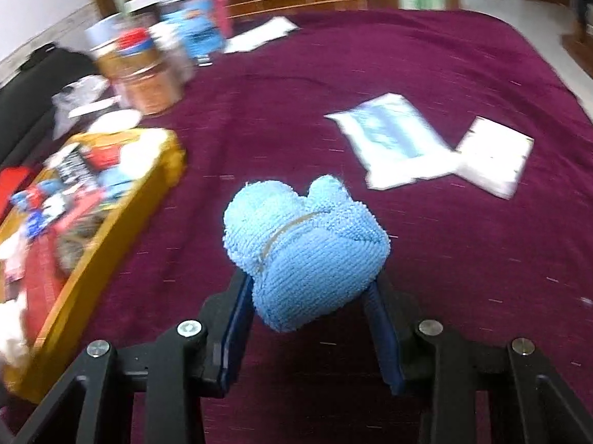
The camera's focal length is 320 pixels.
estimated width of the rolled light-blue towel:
4.7 cm
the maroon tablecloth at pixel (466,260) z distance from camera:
21.1 cm
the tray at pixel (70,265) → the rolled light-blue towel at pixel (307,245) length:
26.1 cm
